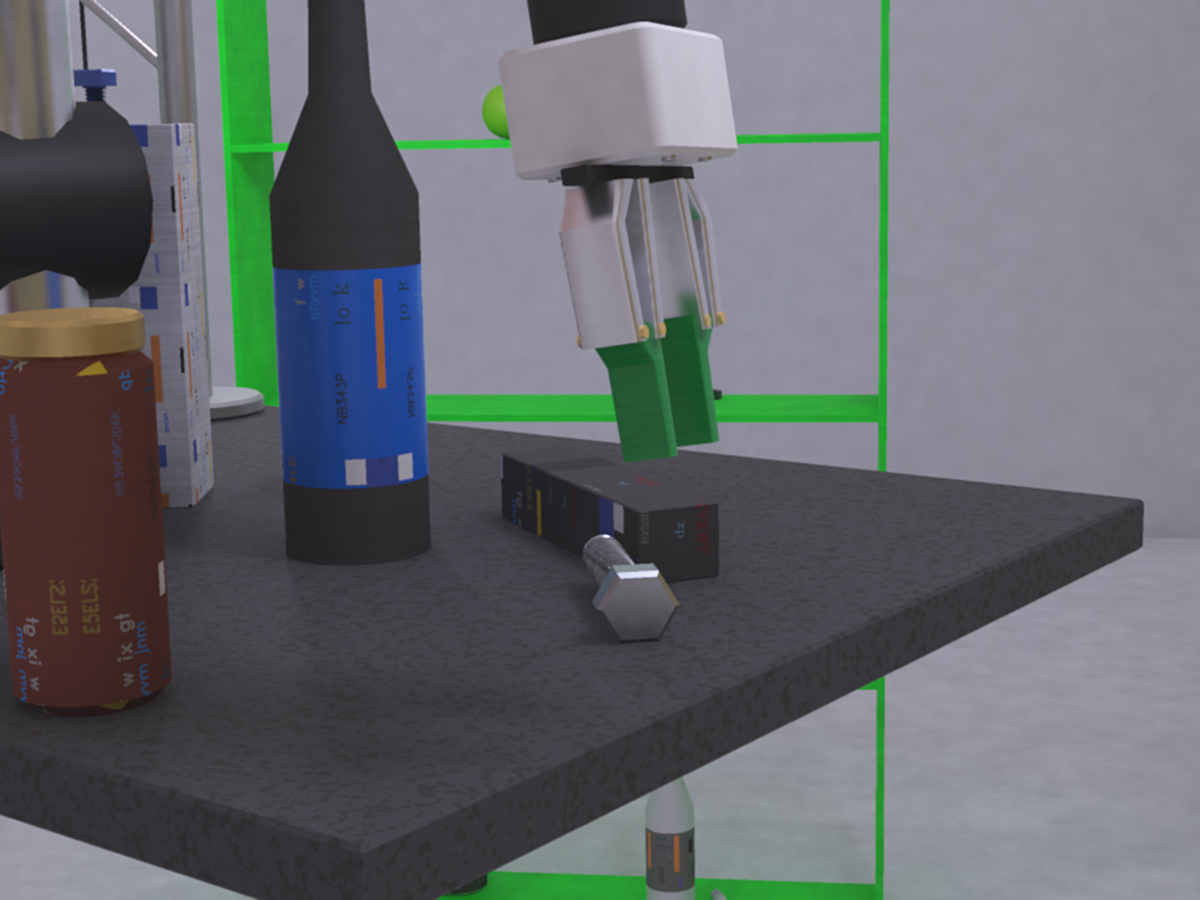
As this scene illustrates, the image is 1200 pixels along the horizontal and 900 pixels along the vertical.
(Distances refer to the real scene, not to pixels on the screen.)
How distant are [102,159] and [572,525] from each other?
0.31m

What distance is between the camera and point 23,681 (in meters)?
0.74

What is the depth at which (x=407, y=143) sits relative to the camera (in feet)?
7.21

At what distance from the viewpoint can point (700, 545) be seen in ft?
3.06

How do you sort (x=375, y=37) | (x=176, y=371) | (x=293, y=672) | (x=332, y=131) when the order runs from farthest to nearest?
(x=375, y=37) > (x=176, y=371) > (x=332, y=131) > (x=293, y=672)

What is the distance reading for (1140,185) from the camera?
4.28 metres

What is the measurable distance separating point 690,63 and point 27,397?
0.27 metres

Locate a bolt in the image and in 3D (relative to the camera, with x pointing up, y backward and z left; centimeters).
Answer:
[628,592], at (-6.1, -81.9, -1.2)

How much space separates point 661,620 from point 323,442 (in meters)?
0.23

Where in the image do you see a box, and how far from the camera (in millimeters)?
(612,507), 943 millimeters

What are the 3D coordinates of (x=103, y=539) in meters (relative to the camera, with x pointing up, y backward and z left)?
(-0.034, -0.722, 0.187)

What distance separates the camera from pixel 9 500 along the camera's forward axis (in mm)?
724

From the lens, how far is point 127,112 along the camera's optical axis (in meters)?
4.55

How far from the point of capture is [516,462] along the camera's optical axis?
1059 millimetres

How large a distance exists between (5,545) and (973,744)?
8.027ft

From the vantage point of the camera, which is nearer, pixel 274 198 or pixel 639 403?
pixel 639 403

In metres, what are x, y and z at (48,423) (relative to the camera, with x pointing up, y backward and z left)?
(0.010, -0.711, 0.204)

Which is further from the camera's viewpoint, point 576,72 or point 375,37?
point 375,37

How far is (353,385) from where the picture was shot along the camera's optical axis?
0.96 metres
